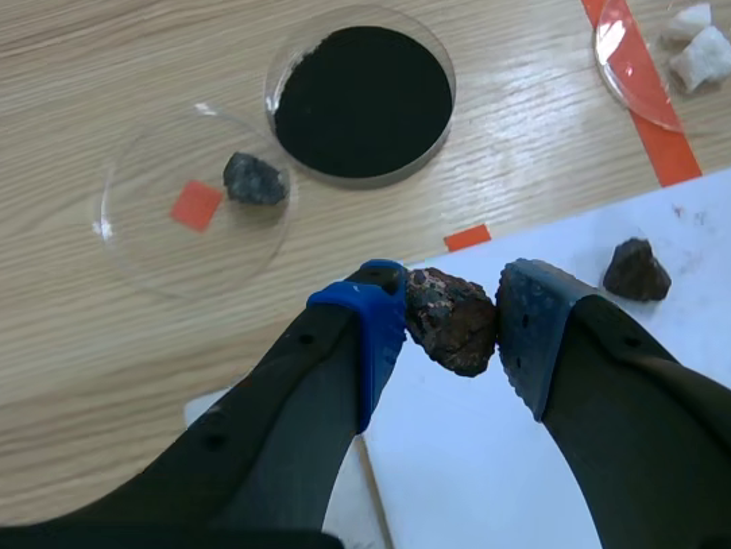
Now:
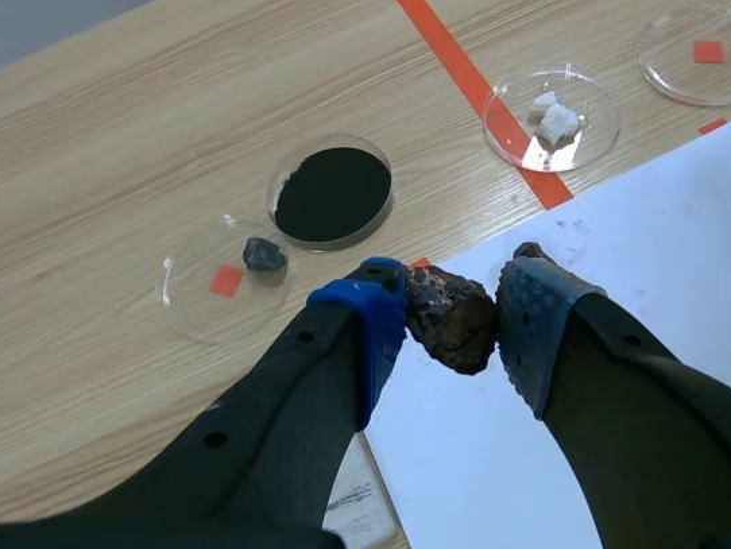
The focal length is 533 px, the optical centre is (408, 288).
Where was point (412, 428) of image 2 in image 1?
[436, 468]
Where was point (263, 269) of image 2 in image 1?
[252, 202]
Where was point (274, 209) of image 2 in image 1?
[274, 108]
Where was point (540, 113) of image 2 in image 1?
[682, 37]
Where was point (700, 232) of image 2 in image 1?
out of view
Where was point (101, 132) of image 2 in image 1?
out of view
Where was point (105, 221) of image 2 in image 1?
[19, 75]
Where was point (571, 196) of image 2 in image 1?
[698, 172]
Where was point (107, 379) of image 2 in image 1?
[14, 322]
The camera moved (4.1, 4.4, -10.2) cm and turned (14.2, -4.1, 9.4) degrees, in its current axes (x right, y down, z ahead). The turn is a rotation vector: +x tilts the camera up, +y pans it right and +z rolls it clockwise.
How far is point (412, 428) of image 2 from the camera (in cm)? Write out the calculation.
Match in image 1: (436, 468)
Lens distortion: small
Corrected for the turn = (436, 468) rotated by (-14.2, 4.1, -9.4) degrees = (525, 622)
Shift in y = 622 - 428 = 194 px
Pixels from centre = 622 - 288 = 334 px
Depth = (focal length * move down - pixels from centre * move ahead) / shift = (533 * 4.4 - 334 * (-10.2)) / 194 = (2345.2 - (-3406.8)) / 194 = 5752 / 194 = 29.6 cm
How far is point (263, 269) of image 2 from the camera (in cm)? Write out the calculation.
Match in image 1: (252, 202)
Lens distortion: small
Corrected for the turn = (252, 202) rotated by (-14.2, 4.1, -9.4) degrees = (292, 358)
Shift in y = 358 - 269 = 89 px
Pixels from centre = 358 - 288 = 70 px
Depth = (focal length * move down - pixels from centre * move ahead) / shift = (533 * 4.4 - 70 * (-10.2)) / 89 = (2345.2 - (-714)) / 89 = 3059.2 / 89 = 34.4 cm
